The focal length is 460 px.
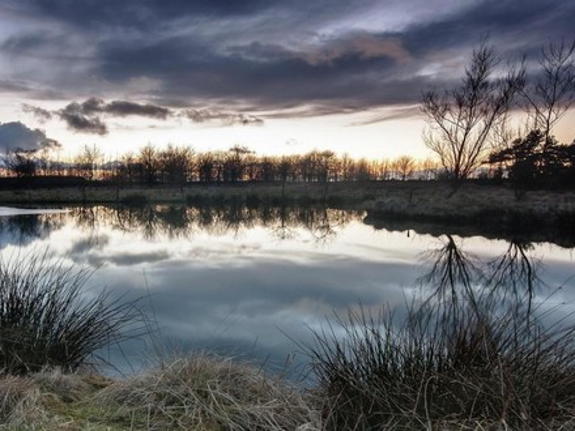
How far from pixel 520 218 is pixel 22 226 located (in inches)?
970

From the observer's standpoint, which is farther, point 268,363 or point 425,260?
point 425,260

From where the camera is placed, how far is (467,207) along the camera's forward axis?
84.5 ft

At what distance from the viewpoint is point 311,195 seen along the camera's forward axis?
4902 centimetres

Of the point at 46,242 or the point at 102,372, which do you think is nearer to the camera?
the point at 102,372

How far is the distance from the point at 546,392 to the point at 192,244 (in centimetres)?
1521

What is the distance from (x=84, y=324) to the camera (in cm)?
494

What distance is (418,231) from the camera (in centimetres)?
2084

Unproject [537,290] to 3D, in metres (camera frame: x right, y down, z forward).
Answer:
(5.21, 1.58, 10.11)

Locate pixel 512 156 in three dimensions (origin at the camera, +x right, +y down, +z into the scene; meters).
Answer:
(14.97, -3.98, 32.10)

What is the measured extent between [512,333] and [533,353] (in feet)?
2.38

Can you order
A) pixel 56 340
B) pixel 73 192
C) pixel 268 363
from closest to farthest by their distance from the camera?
1. pixel 56 340
2. pixel 268 363
3. pixel 73 192

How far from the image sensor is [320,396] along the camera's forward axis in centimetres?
388

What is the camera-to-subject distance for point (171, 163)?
68926 millimetres

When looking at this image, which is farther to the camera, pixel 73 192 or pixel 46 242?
pixel 73 192

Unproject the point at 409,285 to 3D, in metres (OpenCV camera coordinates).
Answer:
(2.71, 1.57, 10.55)

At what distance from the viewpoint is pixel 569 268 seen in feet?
41.3

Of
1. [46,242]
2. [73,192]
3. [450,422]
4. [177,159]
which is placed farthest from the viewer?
[177,159]

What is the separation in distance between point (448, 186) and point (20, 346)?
3996 cm

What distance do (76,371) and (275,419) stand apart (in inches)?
93.0

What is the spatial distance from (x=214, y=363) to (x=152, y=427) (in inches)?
38.8

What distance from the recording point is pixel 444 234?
1957 cm

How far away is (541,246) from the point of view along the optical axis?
16.1 meters
